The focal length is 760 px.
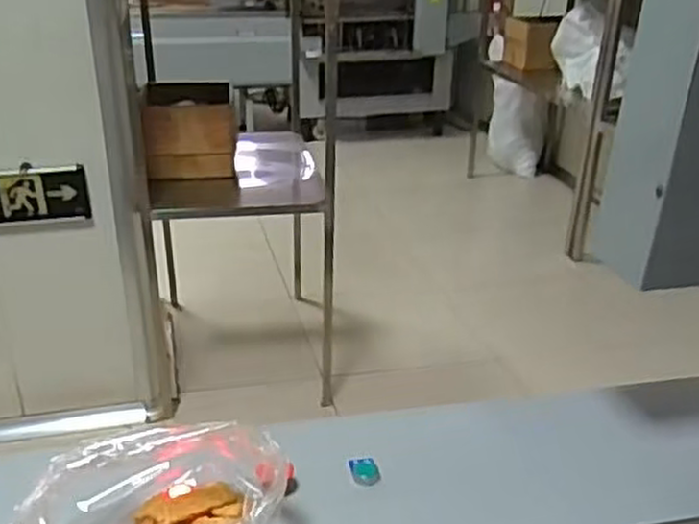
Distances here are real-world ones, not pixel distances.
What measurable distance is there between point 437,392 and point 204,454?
1.705 meters

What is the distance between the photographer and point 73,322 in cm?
205.5

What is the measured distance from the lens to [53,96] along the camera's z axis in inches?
72.47

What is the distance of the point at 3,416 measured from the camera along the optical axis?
82.82 inches

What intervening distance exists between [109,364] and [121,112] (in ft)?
2.325

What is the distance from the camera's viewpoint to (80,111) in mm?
1861

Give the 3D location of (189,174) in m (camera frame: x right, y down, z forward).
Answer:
(-0.465, -0.243, 2.201)

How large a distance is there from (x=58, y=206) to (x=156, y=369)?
1.833ft

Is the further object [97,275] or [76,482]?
[97,275]

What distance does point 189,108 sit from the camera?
7.068 ft

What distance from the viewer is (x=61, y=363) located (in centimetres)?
209.1

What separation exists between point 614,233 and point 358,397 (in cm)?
165.9

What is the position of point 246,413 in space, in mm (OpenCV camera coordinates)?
(-321, 472, 2274)

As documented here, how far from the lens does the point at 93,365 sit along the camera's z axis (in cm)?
210.8

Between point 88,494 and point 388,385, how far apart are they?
175.4 centimetres

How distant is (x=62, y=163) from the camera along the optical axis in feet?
6.237

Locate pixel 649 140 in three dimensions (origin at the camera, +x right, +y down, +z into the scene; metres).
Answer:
(0.279, -0.109, 0.740)

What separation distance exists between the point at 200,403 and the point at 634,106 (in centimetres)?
178.3

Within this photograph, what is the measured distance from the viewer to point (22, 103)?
1.835 metres
